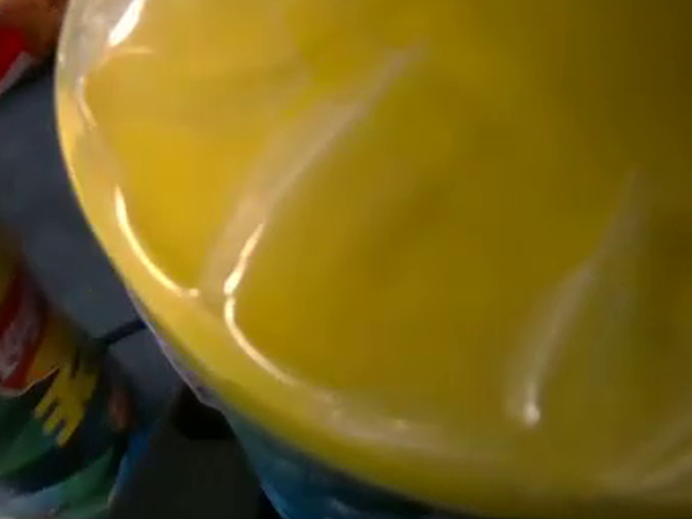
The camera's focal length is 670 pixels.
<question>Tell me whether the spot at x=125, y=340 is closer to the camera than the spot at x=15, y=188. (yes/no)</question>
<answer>yes</answer>
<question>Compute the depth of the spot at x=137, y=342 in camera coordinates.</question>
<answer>The depth of the spot at x=137, y=342 is 306 mm.</answer>
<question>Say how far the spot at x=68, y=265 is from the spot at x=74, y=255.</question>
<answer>The real-world distance between the spot at x=68, y=265 and the spot at x=74, y=255 is approximately 6 mm.</answer>
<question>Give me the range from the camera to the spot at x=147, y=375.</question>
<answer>The spot at x=147, y=375 lies at roughly 290 mm from the camera.</answer>
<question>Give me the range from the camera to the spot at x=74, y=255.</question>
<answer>The spot at x=74, y=255 appears at a camera distance of 330 mm.</answer>
